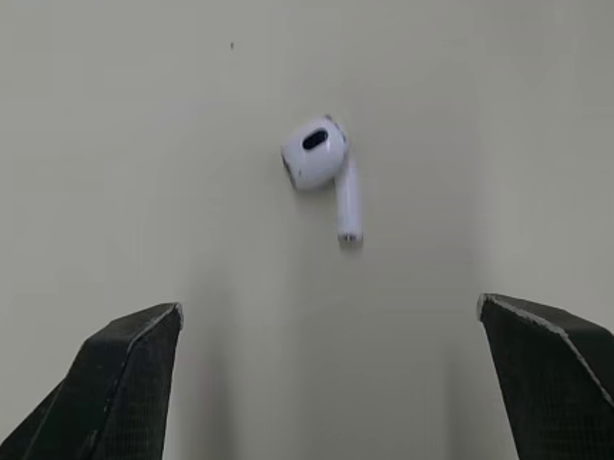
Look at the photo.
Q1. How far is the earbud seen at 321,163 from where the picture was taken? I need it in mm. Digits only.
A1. 122

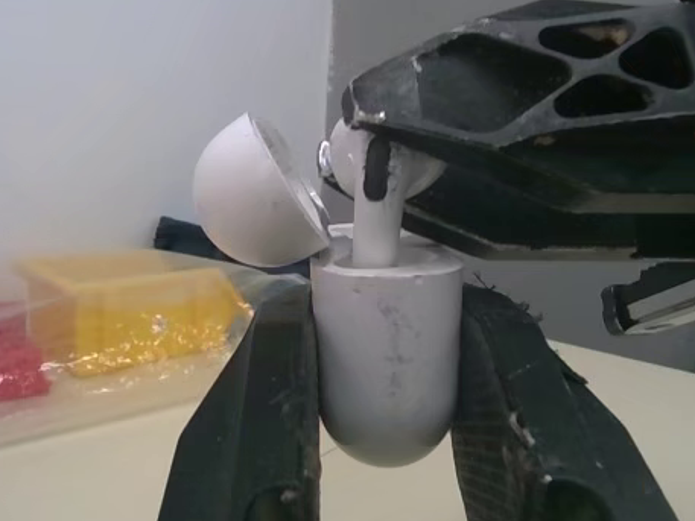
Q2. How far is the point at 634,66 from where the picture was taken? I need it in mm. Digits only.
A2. 71

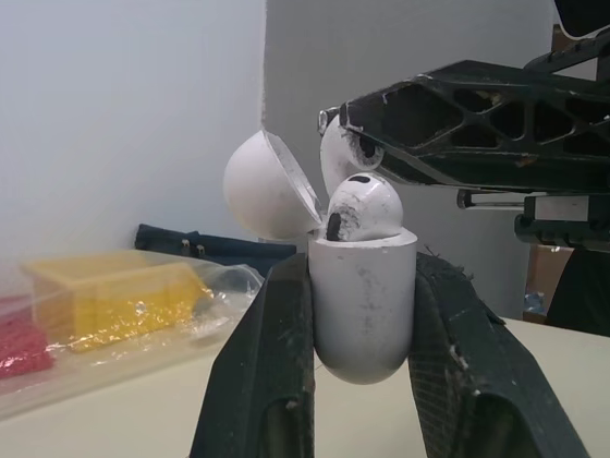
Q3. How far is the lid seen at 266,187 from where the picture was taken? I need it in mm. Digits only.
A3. 84

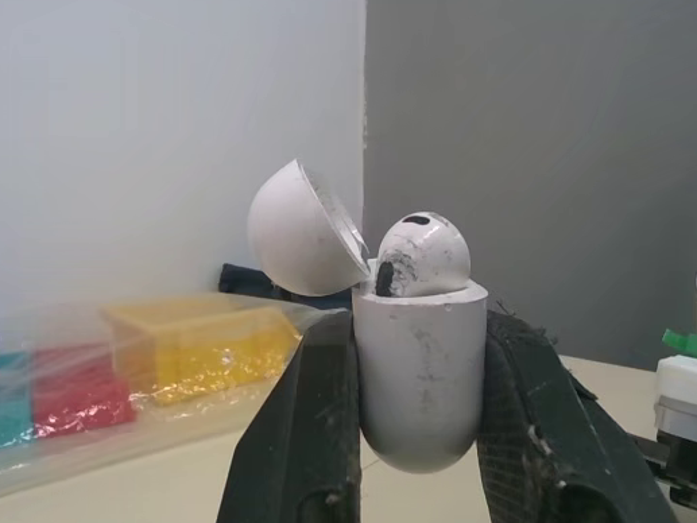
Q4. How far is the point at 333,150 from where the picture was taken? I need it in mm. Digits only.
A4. 903

